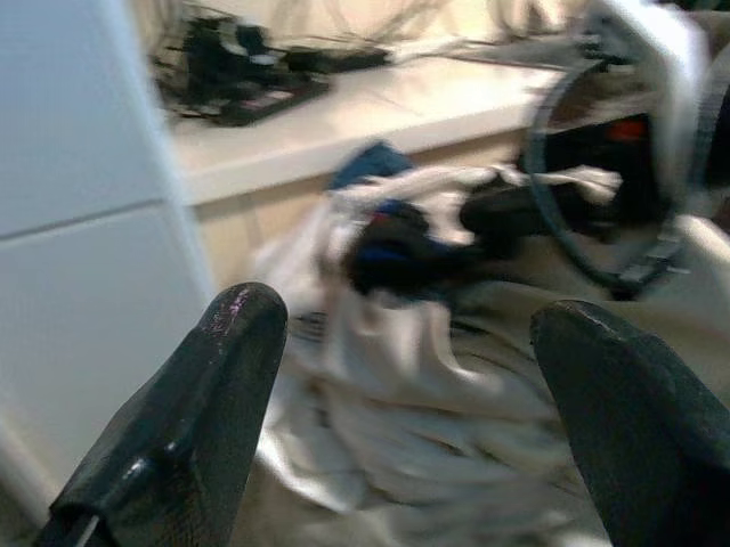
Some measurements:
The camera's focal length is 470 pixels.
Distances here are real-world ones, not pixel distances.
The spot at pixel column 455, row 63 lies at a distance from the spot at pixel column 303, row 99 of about 31.0 cm.
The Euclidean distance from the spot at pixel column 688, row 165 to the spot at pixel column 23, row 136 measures 28.3 cm.
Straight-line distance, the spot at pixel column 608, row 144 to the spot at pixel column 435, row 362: 13.0 cm.
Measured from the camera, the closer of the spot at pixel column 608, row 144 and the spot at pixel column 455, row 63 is the spot at pixel column 608, row 144.
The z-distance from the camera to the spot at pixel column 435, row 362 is 24.3 cm.
